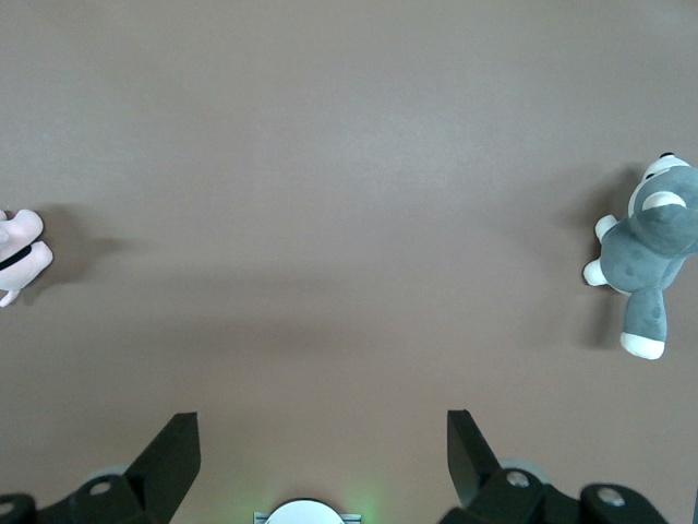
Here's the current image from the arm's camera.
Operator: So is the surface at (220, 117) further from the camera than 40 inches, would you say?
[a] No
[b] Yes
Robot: a
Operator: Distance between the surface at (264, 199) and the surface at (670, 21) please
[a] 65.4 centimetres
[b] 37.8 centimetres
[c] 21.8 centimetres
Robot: a
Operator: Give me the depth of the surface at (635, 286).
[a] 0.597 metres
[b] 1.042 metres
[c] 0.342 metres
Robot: a
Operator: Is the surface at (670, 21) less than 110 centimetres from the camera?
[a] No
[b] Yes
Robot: b
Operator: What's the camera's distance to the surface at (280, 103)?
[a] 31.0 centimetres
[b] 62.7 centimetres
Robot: b
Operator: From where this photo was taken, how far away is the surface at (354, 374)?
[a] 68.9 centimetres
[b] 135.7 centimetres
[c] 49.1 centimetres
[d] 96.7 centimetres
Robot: a
